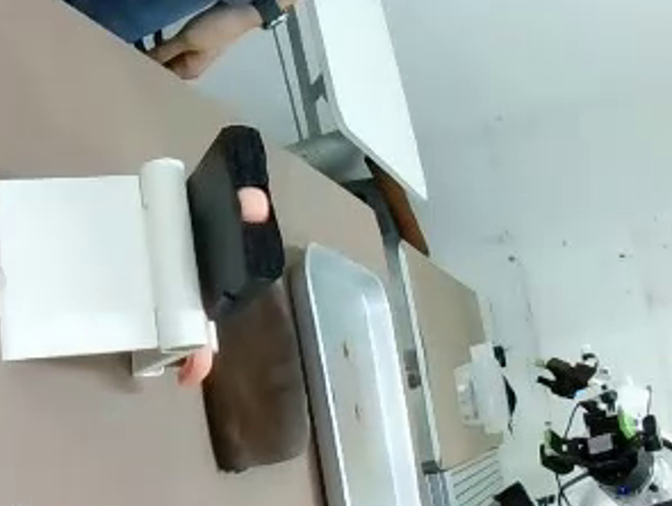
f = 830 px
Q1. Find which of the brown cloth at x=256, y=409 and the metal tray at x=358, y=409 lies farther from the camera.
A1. The metal tray

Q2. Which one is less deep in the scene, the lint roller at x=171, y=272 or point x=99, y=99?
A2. The lint roller at x=171, y=272

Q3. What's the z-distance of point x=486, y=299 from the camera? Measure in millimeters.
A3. Roughly 3816 mm

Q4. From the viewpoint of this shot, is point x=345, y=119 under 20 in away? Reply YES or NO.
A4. NO

